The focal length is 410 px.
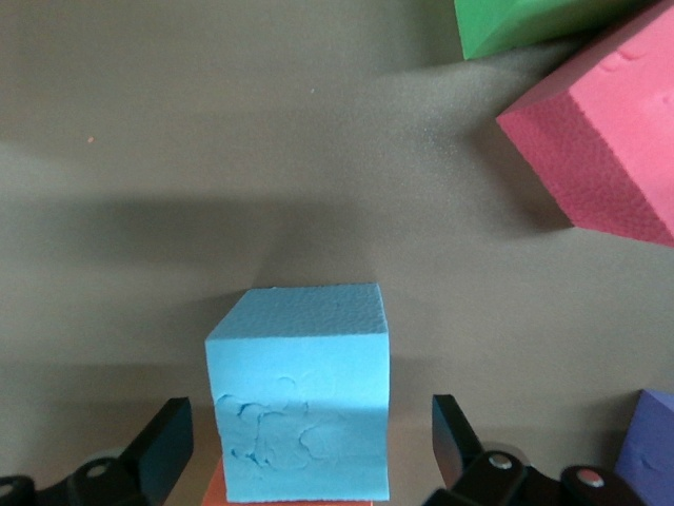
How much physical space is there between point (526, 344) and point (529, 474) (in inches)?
3.81

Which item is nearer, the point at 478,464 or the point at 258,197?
the point at 478,464

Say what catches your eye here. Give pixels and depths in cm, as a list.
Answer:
- blue block (301, 390): 13.0 cm
- orange block (217, 487): 17.4 cm

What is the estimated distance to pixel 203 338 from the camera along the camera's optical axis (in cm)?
19.4

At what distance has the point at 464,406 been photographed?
0.641ft

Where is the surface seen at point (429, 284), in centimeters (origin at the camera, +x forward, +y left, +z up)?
(18.5, -4.1, -1.3)

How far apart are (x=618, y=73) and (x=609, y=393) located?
15.0cm

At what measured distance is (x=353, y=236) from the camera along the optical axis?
18.2cm

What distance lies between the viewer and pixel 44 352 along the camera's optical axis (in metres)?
0.199

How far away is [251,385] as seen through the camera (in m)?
0.130

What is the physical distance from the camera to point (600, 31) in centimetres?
16.0

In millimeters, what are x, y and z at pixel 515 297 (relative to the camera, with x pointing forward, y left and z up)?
(184, -80, -20)

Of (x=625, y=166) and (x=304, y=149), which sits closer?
(x=625, y=166)

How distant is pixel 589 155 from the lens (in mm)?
126

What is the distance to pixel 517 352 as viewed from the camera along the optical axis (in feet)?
0.621

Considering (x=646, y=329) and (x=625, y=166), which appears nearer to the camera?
(x=625, y=166)

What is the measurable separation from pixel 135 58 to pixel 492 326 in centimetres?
19.6

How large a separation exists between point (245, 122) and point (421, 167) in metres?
0.078
